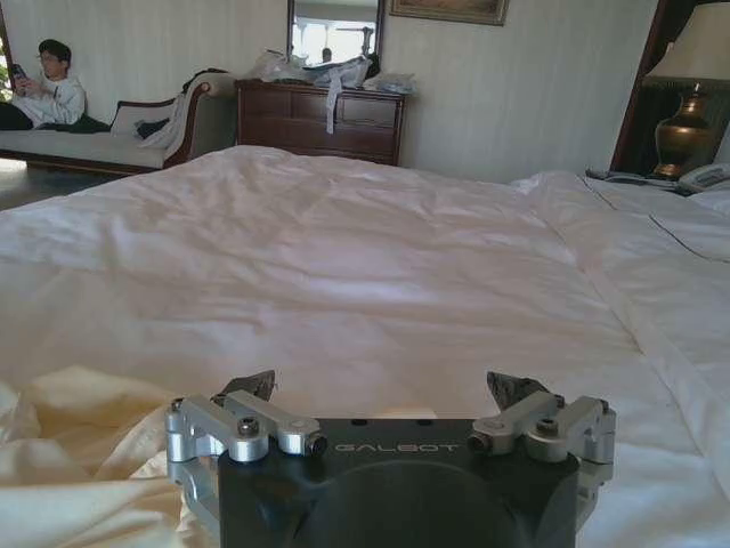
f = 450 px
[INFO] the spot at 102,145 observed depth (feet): 10
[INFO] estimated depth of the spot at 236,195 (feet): 3
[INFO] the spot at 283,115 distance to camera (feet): 10
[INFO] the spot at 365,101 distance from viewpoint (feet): 10
